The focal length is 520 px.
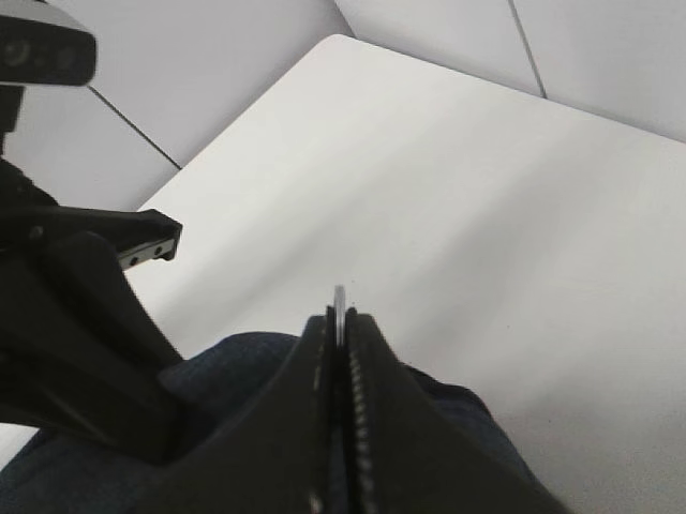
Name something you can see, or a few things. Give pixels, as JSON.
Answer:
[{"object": "ring", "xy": [339, 306]}]

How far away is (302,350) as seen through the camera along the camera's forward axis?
0.099 meters

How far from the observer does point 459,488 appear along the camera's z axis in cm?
6.0

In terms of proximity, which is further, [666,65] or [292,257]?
[292,257]

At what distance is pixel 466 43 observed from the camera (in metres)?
0.486

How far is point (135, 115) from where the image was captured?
2.268 feet

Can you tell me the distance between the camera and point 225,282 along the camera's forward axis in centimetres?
52.1

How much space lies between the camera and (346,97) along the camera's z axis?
2.025 ft

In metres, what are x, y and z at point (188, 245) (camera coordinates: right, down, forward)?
(-0.182, 0.009, 0.609)

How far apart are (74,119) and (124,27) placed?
132 mm

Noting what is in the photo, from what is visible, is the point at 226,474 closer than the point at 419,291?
Yes

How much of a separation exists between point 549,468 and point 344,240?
24.8cm

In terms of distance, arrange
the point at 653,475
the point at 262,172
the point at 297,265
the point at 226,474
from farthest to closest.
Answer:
the point at 262,172
the point at 297,265
the point at 653,475
the point at 226,474

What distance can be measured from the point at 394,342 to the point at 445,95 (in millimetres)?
264

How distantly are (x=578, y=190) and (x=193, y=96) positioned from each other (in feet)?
1.749

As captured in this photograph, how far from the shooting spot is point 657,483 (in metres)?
0.234

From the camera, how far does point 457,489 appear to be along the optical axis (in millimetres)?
60

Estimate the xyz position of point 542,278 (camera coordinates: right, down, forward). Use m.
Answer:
(0.123, 0.026, 0.330)
